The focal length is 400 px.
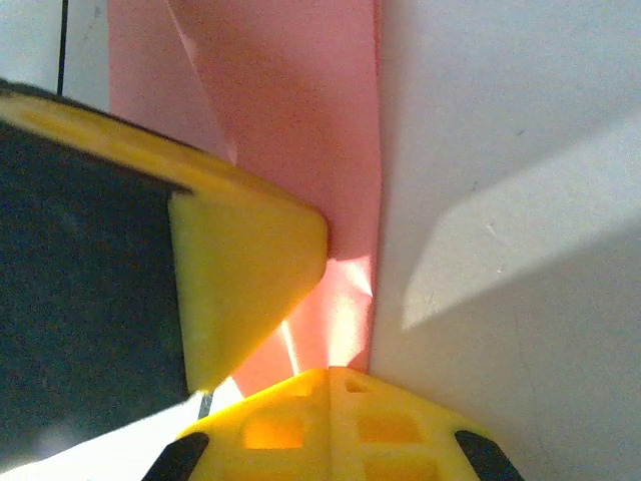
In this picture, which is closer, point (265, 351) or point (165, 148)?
point (165, 148)

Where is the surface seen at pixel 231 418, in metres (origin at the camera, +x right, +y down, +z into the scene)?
(-0.015, 0.030, 0.069)

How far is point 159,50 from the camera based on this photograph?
0.11 meters

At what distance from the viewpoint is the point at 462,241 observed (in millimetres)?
74

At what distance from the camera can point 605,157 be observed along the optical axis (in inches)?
2.41

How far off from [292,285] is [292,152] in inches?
1.26

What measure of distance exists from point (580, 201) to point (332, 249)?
0.157ft

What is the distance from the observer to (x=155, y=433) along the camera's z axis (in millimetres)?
136

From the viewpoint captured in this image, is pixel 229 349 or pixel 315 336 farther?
pixel 315 336

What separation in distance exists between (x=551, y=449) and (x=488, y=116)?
0.06m

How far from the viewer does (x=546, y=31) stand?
0.207 feet

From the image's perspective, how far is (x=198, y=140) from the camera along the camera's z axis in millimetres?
108

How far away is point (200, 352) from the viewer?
63 millimetres

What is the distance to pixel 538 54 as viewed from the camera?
0.06m

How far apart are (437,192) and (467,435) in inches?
1.66

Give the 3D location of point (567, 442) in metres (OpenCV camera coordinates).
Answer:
(0.043, 0.035, 0.069)

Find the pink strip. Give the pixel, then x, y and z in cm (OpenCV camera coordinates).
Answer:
[301, 131], at (-0.4, -2.6, 9.0)

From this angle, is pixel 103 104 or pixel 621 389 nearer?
pixel 621 389
